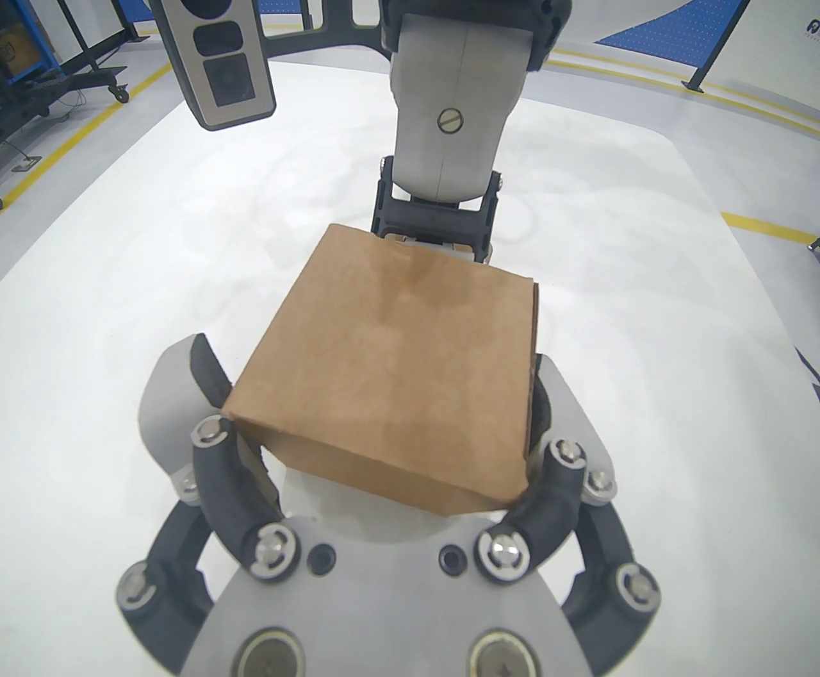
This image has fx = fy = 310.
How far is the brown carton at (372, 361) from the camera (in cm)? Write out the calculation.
Physical size ≈ 8.1 cm
Edge pixels: (267, 329), (528, 409)
Size in the image = √((528 - 267)² + (409 - 329)²) = 273 px
Distance from the camera = focal length · physical size / size in the image = 310 · 8.1 / 273 = 9.2 cm
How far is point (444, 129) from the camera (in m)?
0.10
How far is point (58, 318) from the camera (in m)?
0.18
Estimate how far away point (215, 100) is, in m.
0.12
